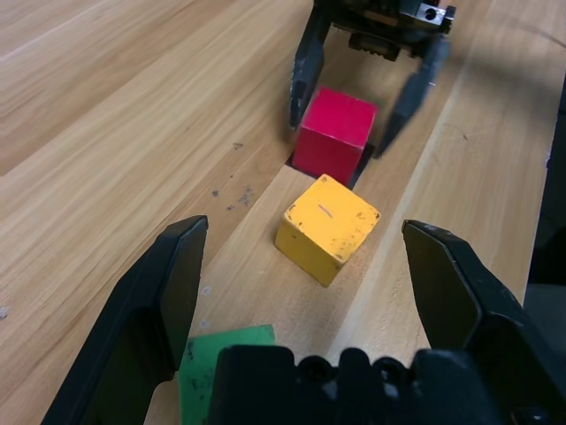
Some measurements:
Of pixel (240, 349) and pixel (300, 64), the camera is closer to pixel (240, 349).
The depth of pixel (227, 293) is 191 millimeters.
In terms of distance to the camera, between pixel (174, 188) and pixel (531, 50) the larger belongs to pixel (531, 50).
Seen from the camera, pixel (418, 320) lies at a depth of 195 millimeters.
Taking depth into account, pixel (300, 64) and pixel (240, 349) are 191 millimeters apart.
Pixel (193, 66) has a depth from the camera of 281 millimeters.
